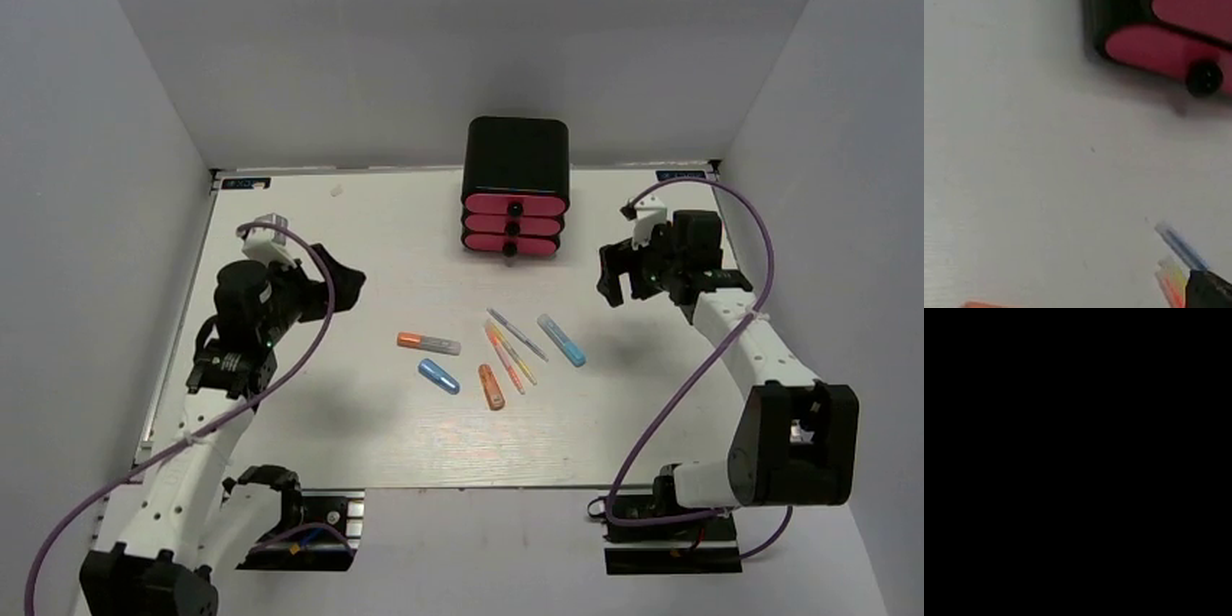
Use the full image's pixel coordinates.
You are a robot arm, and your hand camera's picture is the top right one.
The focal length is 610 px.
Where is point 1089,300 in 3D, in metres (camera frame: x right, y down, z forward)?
(0.008, 0.103, 0.422)

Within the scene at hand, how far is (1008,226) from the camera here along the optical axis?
41.0 centimetres

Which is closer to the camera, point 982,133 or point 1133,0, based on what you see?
point 982,133

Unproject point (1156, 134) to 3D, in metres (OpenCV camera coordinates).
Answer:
(0.064, -0.015, 0.514)

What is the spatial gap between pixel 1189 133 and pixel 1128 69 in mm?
75

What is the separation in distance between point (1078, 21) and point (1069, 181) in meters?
0.143

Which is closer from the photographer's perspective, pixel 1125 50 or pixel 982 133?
pixel 982 133

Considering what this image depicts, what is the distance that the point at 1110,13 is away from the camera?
1.562ft

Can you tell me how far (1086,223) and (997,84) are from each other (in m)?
0.119

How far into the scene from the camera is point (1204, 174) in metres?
0.527

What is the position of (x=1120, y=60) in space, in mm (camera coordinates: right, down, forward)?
(34, -75, 504)

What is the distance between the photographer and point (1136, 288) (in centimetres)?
44.6

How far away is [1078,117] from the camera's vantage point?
0.477 m

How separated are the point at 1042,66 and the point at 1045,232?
0.133 metres

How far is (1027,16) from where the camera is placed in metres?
0.486

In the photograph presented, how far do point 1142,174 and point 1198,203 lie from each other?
58 millimetres

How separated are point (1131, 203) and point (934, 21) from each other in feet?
0.651

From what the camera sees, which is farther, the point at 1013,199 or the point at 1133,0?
the point at 1133,0

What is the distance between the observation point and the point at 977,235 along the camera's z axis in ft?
1.298

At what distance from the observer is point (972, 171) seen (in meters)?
0.412

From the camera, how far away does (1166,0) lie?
0.441 m
